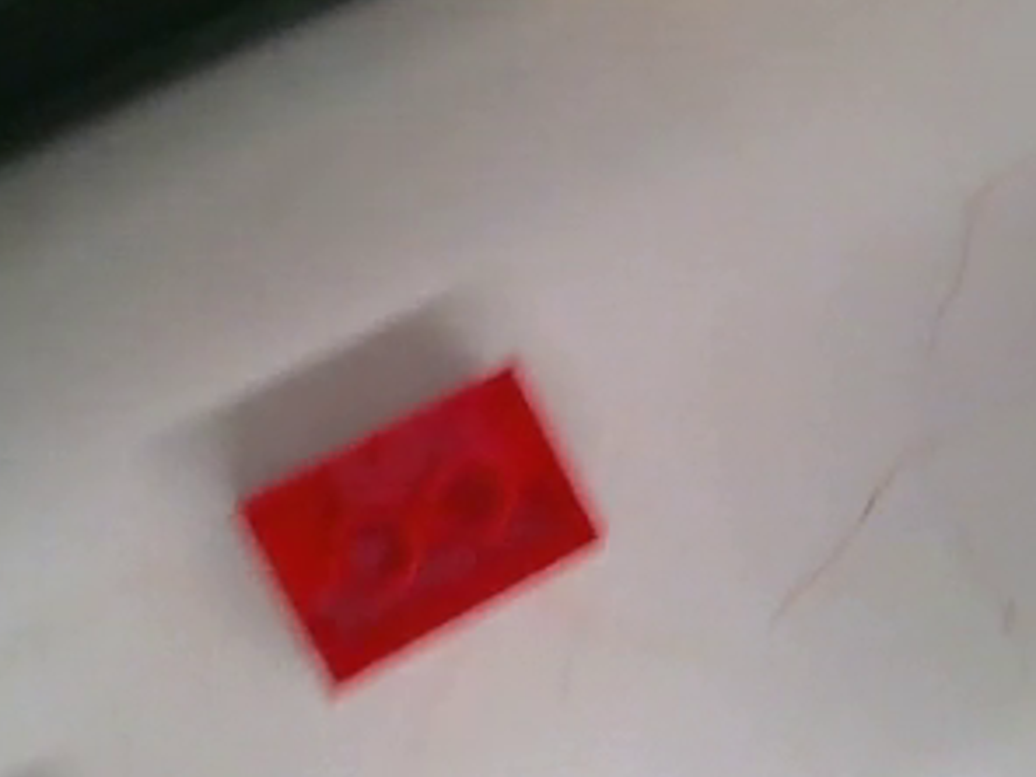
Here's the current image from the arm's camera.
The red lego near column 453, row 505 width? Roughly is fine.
Approx. 1 in.
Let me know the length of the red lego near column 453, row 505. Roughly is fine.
Approx. 2 in.
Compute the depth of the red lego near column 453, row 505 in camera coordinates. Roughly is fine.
Approx. 8 in.
